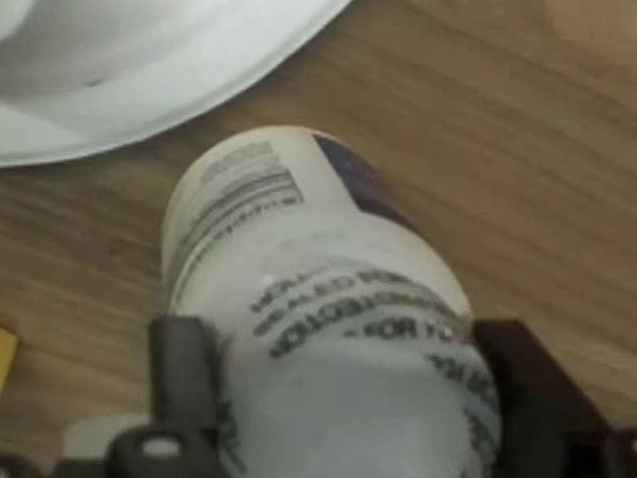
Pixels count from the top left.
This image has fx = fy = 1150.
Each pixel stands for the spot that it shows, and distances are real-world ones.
[INFO] the spot at pixel column 14, row 409 to the spot at pixel column 606, row 395 straight line: 15 cm
[INFO] the spot at pixel column 320, row 437 depth value: 16 cm
[INFO] sensor-to-spot at pixel column 400, row 106 distance: 28 cm
[INFO] the spot at pixel column 606, row 395 depth value: 31 cm
[INFO] further back: the spot at pixel column 420, row 313 or the spot at pixel column 633, row 367: The spot at pixel column 633, row 367
[INFO] depth to the spot at pixel column 14, row 409: 30 cm
[INFO] camera-to-spot at pixel column 261, row 324 distance: 16 cm
